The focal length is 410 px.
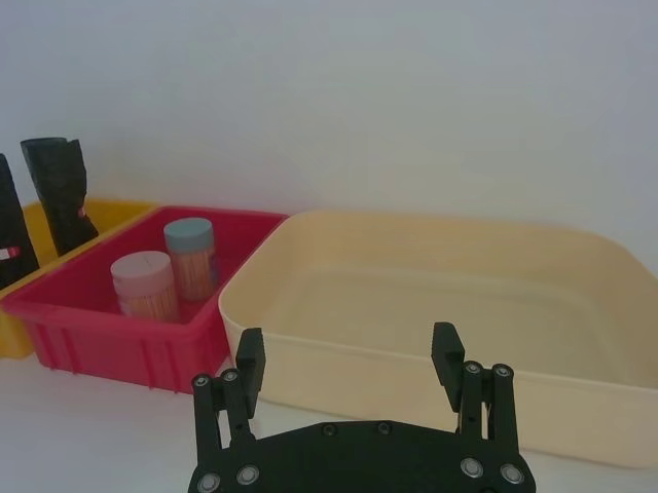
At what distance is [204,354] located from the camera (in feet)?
1.03

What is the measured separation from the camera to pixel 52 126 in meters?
0.57

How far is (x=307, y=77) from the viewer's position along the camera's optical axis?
17.95 inches

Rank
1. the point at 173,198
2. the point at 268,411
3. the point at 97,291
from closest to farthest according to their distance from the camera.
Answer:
the point at 268,411
the point at 97,291
the point at 173,198

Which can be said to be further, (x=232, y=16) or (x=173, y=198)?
(x=173, y=198)

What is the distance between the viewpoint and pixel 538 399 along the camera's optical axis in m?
0.25

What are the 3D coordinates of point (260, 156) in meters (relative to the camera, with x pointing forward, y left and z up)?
(0.516, 0.090, 0.115)

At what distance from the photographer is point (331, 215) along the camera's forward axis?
0.48 meters

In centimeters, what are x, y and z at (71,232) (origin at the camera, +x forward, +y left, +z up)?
(45.4, 29.4, 1.6)

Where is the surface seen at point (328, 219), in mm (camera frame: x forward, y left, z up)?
(483, 3, 33)

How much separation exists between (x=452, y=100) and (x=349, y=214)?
0.17 meters

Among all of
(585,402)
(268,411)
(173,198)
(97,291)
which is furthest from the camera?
(173,198)

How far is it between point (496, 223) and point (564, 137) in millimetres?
109

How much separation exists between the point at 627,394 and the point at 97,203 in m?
0.61

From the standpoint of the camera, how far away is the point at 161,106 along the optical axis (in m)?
0.52

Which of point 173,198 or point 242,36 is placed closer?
point 242,36

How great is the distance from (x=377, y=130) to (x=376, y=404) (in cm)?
30.4

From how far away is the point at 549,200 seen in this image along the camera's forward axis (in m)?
0.44

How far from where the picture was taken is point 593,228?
44.6cm

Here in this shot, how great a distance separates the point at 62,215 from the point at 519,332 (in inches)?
19.68

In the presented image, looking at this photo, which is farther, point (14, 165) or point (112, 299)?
point (14, 165)

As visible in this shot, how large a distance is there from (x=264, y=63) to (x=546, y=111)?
1.008ft

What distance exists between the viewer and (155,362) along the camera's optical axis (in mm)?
318
